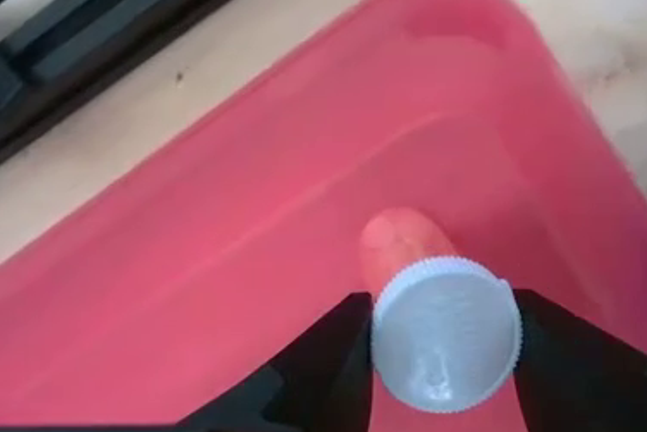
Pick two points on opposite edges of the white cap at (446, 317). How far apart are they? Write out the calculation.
Real size ≈ 2.6 cm
Opposite edges: (446, 257), (446, 412)
Size in pixels = 412 − 257 = 155 px
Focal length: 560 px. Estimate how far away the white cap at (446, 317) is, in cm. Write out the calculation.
Distance from the camera = focal length × real size / size in pixels = 560 × 2.6 / 155 = 9.4 cm
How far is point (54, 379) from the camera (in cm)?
17.9
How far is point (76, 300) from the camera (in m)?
0.175
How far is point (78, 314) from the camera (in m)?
0.175
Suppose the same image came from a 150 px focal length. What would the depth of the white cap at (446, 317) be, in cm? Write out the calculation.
Distance from the camera = focal length × real size / size in pixels = 150 × 2.6 / 155 = 2.5 cm
